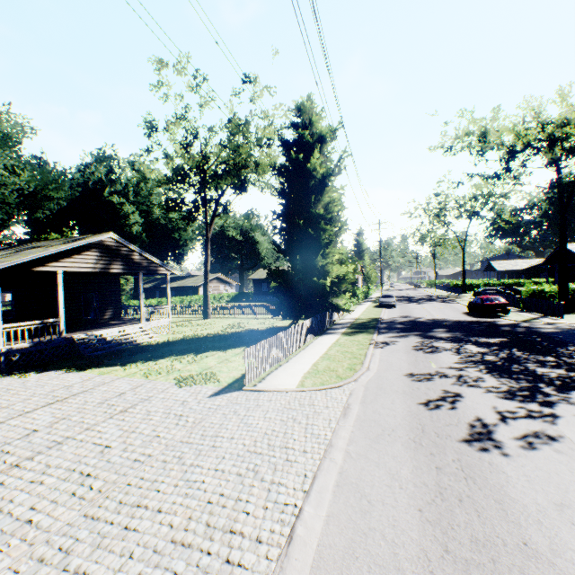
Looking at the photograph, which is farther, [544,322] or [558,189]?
[558,189]

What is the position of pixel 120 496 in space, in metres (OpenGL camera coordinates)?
(-2.76, -3.45, -4.75)

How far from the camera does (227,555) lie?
11.8 feet

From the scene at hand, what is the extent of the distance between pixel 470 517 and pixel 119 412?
827cm

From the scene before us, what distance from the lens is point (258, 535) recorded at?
388cm

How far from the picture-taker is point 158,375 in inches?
446

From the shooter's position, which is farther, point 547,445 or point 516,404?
point 516,404

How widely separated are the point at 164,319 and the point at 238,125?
53.7ft

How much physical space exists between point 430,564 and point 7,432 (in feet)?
30.8

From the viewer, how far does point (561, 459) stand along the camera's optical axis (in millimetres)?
5273

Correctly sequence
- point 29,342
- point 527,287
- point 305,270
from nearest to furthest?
point 29,342
point 305,270
point 527,287

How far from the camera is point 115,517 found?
431 cm

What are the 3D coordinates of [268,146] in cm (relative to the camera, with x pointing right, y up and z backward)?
(-203, 1481, -3028)

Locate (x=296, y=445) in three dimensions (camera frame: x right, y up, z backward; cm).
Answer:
(20, -330, -601)

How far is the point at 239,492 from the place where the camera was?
4.65m

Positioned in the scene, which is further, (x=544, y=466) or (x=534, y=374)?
(x=534, y=374)

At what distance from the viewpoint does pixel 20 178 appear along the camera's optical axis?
93.8 ft

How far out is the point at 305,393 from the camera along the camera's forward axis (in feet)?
28.8

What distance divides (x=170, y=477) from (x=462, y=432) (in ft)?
19.8

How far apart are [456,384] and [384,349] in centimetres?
498

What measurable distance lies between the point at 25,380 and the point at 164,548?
11499 millimetres

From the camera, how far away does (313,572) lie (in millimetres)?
3375

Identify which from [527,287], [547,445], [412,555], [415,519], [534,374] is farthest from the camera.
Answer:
[527,287]
